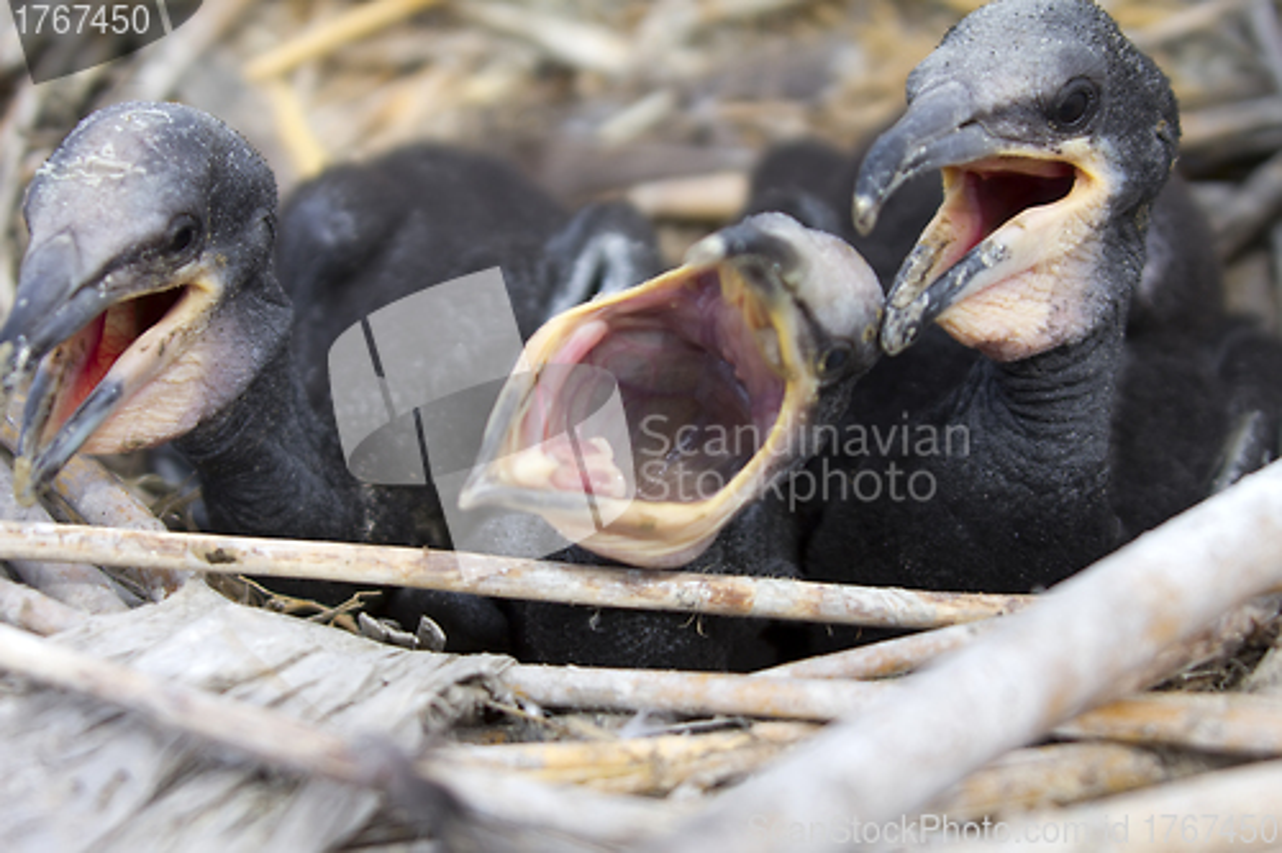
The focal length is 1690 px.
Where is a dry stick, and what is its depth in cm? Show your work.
Pixel: (688, 692)
Edges: (503, 682), (893, 687)
Size in the image = √((893 - 503)² + (687 - 682)²) = 390 px
Real size ≈ 9.0 cm
Depth = focal length × real size / size in the image = 1690 × 9.0 / 390 = 39.0 cm
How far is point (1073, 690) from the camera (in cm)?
32.8
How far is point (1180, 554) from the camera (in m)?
0.344
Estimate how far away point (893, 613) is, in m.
0.421
